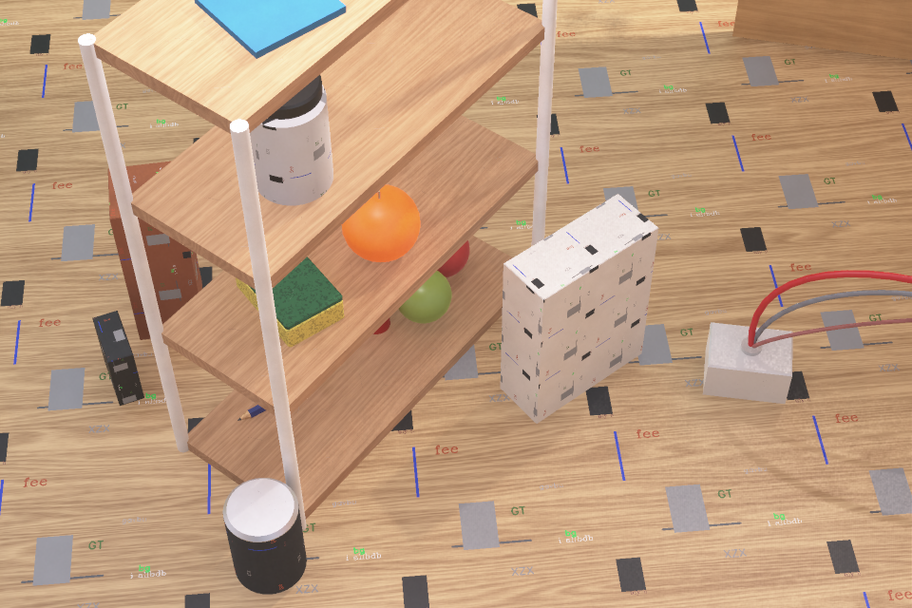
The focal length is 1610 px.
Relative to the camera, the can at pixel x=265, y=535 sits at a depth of 1.55 m.
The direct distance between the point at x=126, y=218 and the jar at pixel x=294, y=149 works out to 0.19 m.
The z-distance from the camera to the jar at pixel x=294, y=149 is 1.38 m.
